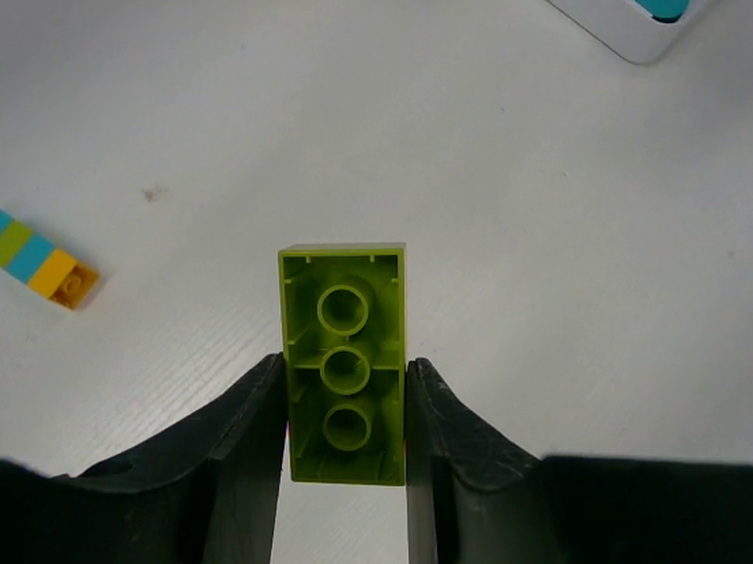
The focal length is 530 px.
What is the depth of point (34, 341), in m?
0.365
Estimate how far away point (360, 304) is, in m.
0.139
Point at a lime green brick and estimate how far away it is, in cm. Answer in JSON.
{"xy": [341, 342], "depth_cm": 14.0}
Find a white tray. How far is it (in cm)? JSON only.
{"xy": [599, 15], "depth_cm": 40.1}
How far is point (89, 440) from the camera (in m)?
0.349
